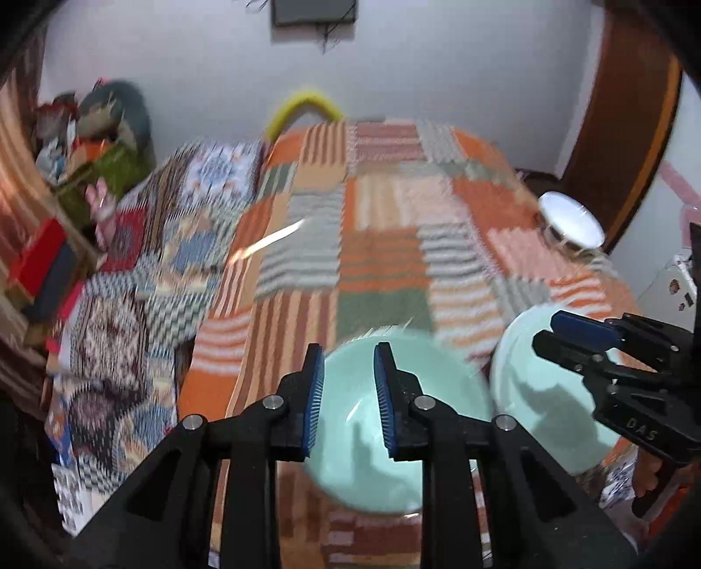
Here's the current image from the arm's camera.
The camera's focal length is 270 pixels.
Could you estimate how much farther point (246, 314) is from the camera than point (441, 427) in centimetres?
27.6 cm
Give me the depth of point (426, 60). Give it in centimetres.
105.0 cm
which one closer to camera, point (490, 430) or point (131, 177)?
point (490, 430)
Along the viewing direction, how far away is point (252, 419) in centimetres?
6.8 cm
